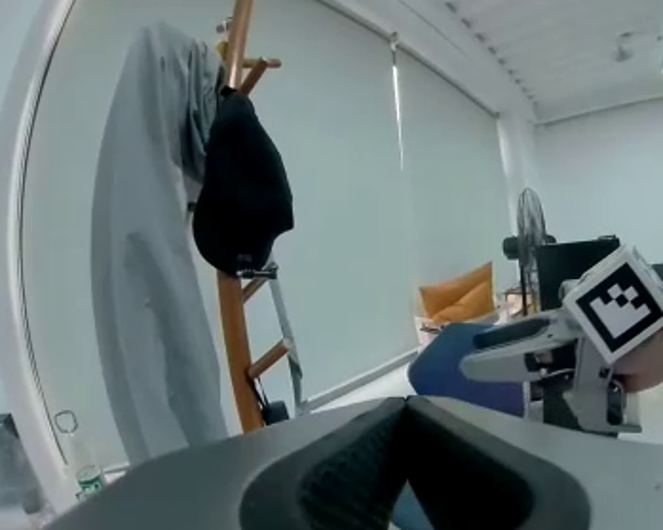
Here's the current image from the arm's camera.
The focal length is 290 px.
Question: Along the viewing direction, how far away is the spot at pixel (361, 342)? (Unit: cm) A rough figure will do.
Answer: 140 cm.

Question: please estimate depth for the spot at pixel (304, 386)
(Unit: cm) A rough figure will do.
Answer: 122 cm.

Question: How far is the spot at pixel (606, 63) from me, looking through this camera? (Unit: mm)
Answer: 1616 mm.

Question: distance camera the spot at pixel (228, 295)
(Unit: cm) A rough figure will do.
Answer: 39 cm.

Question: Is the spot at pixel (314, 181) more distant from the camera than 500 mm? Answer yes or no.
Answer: Yes.

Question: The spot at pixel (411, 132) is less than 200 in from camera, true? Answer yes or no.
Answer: Yes.

